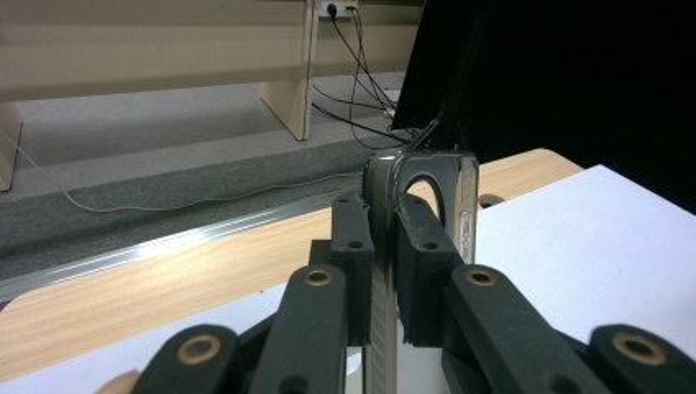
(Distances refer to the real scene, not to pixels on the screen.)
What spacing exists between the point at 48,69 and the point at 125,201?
1.577 ft

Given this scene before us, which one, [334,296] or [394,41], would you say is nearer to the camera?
[334,296]

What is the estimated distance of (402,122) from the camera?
1.63m

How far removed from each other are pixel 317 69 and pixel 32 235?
121.6cm

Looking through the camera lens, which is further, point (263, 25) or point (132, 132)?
point (132, 132)

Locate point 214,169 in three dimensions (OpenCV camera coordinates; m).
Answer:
(-0.572, -0.116, 1.524)

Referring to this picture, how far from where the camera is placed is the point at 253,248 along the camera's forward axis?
0.38 m

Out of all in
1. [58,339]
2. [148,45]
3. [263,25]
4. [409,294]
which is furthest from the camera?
[263,25]

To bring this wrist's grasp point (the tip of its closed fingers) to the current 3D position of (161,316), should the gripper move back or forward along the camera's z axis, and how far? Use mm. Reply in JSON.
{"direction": "forward", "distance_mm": 194}

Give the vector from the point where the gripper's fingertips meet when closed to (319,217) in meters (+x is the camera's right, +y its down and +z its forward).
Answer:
(-0.044, 0.018, 0.322)

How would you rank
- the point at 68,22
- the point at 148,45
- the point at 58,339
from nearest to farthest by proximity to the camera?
the point at 58,339
the point at 68,22
the point at 148,45

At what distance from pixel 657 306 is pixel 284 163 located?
56.13 inches

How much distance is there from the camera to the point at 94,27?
1.13 m

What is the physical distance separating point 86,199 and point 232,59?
754mm

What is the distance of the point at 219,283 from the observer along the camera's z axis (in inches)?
13.44

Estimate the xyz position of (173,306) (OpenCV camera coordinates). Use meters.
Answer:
(-0.156, 0.098, 0.317)

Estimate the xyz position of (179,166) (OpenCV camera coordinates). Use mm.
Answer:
(-716, -130, 1512)

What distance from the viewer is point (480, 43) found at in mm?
1288

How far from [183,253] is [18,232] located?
1.20m

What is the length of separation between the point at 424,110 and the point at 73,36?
1.29 m

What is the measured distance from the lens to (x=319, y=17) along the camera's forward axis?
1.45 meters

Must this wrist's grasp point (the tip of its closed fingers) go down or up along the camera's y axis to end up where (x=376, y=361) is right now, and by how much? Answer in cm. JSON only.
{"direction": "down", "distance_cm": 4.1}

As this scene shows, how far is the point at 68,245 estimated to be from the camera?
1.13 metres

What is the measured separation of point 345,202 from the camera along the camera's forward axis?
112 millimetres

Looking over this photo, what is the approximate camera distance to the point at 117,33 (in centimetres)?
116.5

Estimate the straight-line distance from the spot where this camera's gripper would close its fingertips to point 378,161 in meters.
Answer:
0.02

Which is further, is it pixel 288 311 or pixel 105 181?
pixel 105 181
